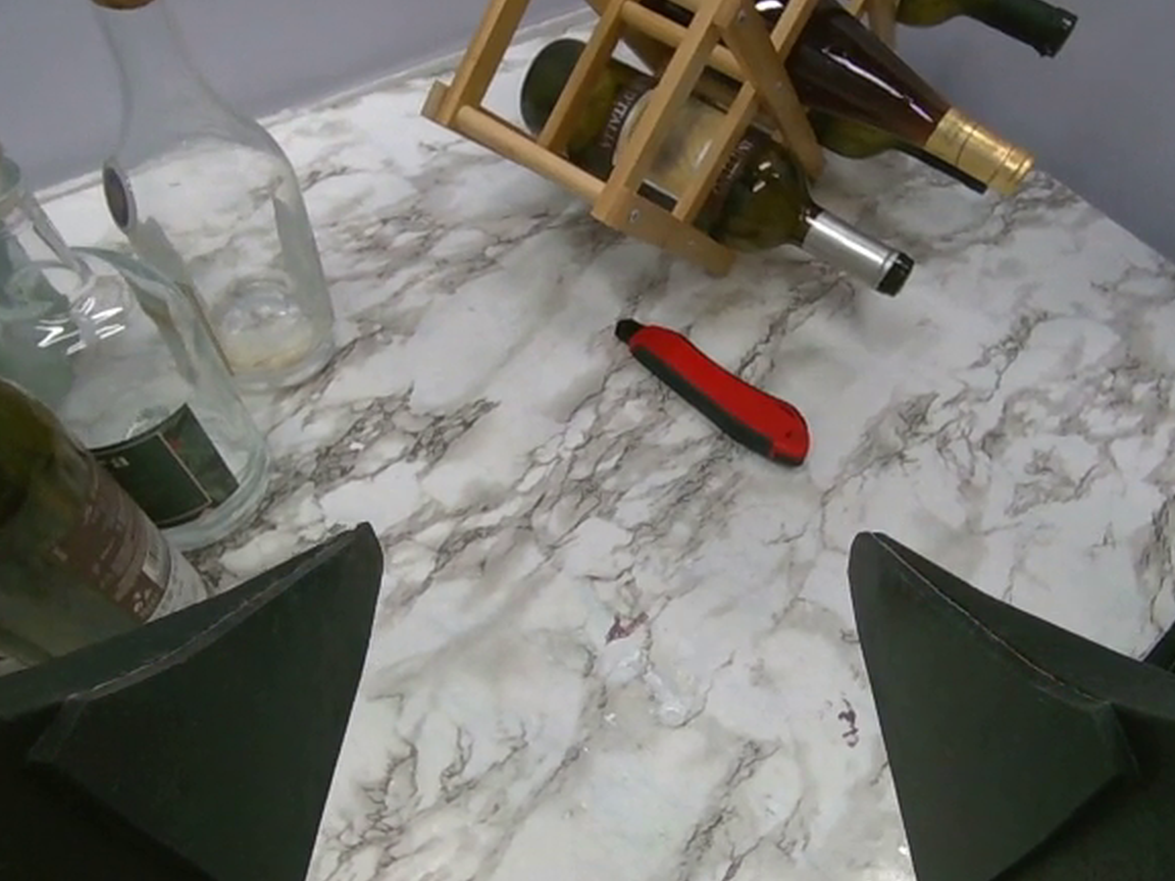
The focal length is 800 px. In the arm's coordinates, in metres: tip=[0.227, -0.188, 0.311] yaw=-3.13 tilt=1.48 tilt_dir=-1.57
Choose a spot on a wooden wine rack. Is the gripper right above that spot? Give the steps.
Wooden wine rack: pixel (727, 37)
Spot straight below the gripper: (565, 830)
Error right in the image ≈ 0.054 m
Error up in the image ≈ 0.311 m
Image right, in the arm's axes = (cos(yaw), sin(yaw)) = (cos(-3.13), sin(-3.13)) = (-1.000, -0.012)
Image up, in the arm's axes = (-sin(yaw), cos(yaw)) = (0.012, -1.000)
Move = error right * image right + error up * image up = 0.054 * (-1.000, -0.012) + 0.311 * (0.012, -1.000) = (-0.050, -0.312) m
Target = tip + move = (0.227, -0.188) + (-0.050, -0.312) = (0.177, -0.500) m
Length of the move = sqrt((-0.050)^2 + (-0.312)^2) = 0.316 m
Lined up (within 0.02 m)? 0.316 >= 0.02, so no
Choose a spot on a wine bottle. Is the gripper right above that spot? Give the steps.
Wine bottle: pixel (757, 206)
Spot straight below the gripper: (565, 830)
Error right in the image ≈ 0.101 m
Error up in the image ≈ 0.353 m
Image right, in the arm's axes = (cos(yaw), sin(yaw)) = (cos(-3.13), sin(-3.13)) = (-1.000, -0.012)
Image up, in the arm's axes = (-sin(yaw), cos(yaw)) = (0.012, -1.000)
Move = error right * image right + error up * image up = 0.101 * (-1.000, -0.012) + 0.353 * (0.012, -1.000) = (-0.097, -0.354) m
Target = tip + move = (0.227, -0.188) + (-0.097, -0.354) = (0.130, -0.542) m
Length of the move = sqrt((-0.097)^2 + (-0.354)^2) = 0.367 m
Lined up (within 0.02 m)? 0.367 >= 0.02, so no
